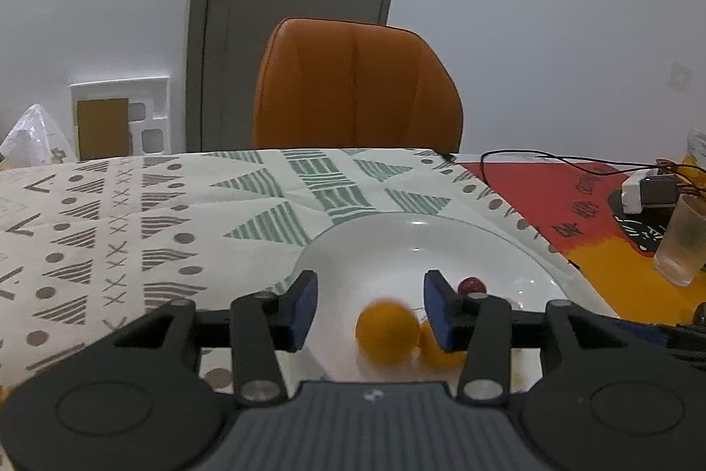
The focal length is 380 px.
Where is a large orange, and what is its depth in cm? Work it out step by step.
Location: (389, 323)
Edges: (355, 332), (419, 332)
Size in pixels = 419 - 355 = 64 px
Physical size: about 3.9 cm
Distance from the camera = focal length * physical size / size in pixels = 380 * 3.9 / 64 = 23.2 cm
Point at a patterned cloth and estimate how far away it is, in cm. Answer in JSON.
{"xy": [76, 249], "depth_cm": 25.0}
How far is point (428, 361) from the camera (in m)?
0.22
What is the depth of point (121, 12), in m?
1.16
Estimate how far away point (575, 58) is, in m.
0.84
